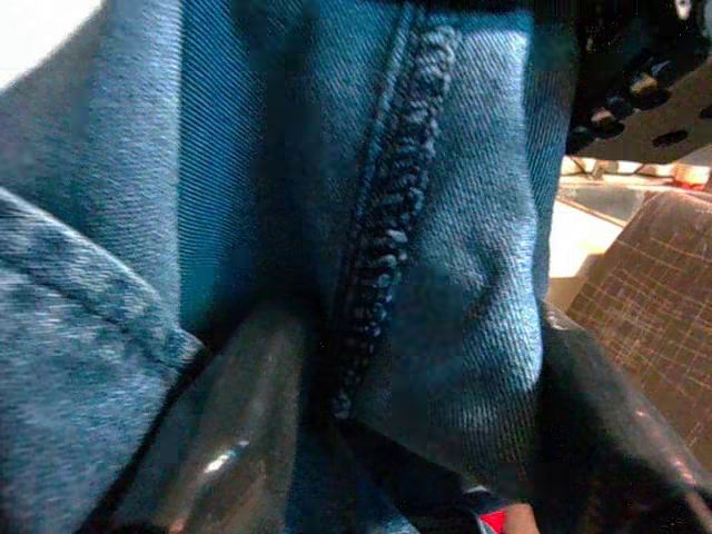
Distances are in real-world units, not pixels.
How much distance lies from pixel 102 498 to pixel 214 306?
3.9 centimetres

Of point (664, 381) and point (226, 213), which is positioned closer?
point (226, 213)

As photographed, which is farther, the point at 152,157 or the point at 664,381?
the point at 664,381

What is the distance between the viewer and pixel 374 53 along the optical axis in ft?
0.235

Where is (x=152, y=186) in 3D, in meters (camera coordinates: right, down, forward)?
(-0.034, -0.013, 0.074)

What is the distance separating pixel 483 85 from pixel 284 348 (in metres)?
0.052

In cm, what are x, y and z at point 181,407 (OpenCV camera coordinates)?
(-2.4, 2.0, 6.2)

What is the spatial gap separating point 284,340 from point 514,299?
0.037 meters

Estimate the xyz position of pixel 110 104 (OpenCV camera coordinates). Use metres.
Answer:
(-0.039, -0.025, 0.071)

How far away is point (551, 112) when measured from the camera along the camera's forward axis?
3.07 inches

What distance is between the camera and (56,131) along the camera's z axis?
0.070m

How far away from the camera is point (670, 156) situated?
0.098 m

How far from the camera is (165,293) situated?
7.8 cm

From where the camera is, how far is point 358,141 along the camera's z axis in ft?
0.241

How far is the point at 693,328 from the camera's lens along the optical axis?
0.523 metres

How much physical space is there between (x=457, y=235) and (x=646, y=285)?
2.034ft

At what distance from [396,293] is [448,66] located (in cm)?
3.7

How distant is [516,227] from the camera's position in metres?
0.069

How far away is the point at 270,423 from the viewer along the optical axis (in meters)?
0.062

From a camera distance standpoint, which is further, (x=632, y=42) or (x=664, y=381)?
(x=664, y=381)

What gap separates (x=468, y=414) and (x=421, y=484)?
42 mm
